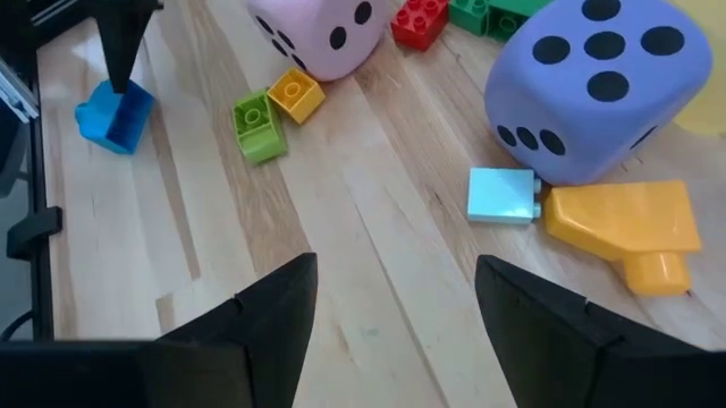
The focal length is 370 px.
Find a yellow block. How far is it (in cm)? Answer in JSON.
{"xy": [626, 221], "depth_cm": 19.2}
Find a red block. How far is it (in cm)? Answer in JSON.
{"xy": [420, 22], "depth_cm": 28.4}
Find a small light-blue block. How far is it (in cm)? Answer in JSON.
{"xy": [503, 187], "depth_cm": 23.0}
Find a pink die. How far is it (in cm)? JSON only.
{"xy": [323, 32], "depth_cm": 25.8}
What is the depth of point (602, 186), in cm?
20.0
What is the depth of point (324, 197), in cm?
27.9
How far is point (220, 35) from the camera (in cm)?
36.9
